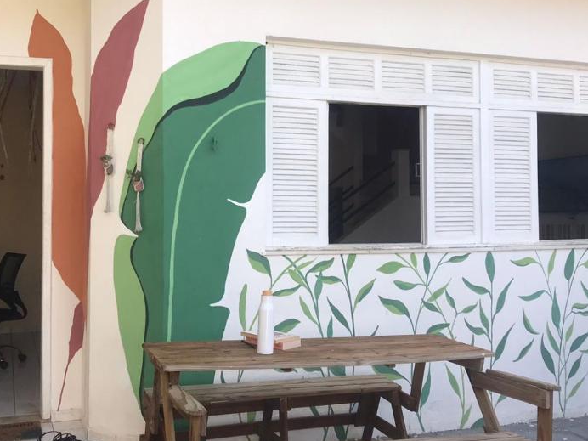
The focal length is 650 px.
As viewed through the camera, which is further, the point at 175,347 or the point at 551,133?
the point at 551,133

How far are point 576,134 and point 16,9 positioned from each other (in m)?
4.23

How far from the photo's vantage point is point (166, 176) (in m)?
3.63

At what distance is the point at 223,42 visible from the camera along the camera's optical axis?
147 inches

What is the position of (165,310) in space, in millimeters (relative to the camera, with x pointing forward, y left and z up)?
(3627, 721, -503)

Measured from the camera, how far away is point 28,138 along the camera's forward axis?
22.6 feet

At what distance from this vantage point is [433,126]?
14.3 ft

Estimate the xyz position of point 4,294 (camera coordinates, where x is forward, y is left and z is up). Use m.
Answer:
(5.66, 2.56, -0.65)

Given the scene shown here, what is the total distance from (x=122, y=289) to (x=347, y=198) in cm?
411

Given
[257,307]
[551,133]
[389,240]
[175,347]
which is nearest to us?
[175,347]

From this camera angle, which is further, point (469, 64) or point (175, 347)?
point (469, 64)

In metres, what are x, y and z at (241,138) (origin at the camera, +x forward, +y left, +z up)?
(3.80, 0.31, 0.49)

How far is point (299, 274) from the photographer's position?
12.9 feet

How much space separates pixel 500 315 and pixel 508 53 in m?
1.79

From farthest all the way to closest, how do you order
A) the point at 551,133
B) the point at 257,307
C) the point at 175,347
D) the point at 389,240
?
the point at 389,240
the point at 551,133
the point at 257,307
the point at 175,347

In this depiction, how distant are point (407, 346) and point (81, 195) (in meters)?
2.19

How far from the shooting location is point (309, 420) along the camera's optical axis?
3.77m

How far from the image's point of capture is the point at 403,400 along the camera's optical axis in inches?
147

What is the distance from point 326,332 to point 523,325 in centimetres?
145

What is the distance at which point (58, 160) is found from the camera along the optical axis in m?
4.01

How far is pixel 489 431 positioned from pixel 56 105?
3102 millimetres

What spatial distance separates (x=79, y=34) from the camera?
13.2 feet

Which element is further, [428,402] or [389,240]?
[389,240]
